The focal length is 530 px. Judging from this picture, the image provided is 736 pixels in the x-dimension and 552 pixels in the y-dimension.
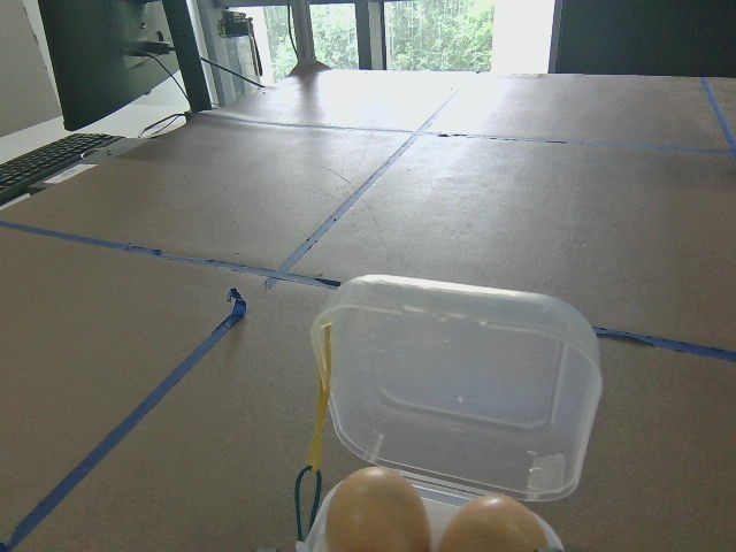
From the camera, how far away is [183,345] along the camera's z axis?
0.40 metres

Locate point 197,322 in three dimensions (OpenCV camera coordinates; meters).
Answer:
(-0.135, 0.034, 0.421)

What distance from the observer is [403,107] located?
919mm

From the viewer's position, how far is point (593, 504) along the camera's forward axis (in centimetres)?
26.5

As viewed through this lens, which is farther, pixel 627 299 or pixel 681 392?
pixel 627 299

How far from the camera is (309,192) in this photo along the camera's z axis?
0.63m

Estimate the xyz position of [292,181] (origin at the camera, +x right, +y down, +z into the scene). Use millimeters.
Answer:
(-94, -121, 662)

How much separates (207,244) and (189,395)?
0.22 metres

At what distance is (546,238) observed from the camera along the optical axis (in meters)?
0.50

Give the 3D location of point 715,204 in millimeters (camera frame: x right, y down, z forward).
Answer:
(347, -75, 533)

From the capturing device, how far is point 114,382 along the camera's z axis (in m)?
0.37

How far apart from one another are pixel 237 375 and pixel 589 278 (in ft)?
0.94

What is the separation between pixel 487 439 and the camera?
0.24 meters

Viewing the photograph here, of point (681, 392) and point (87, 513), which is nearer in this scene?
point (87, 513)

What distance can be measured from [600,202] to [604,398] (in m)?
0.29

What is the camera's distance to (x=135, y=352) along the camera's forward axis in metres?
0.39

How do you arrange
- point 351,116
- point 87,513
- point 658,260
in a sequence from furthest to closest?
1. point 351,116
2. point 658,260
3. point 87,513

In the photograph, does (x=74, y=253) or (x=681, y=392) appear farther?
(x=74, y=253)

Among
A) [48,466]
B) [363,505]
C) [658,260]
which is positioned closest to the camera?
[363,505]

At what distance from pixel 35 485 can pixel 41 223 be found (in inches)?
15.74

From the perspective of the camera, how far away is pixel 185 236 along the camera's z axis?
550 mm

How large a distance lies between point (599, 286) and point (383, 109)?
1.940 feet

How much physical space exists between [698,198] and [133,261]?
22.32 inches
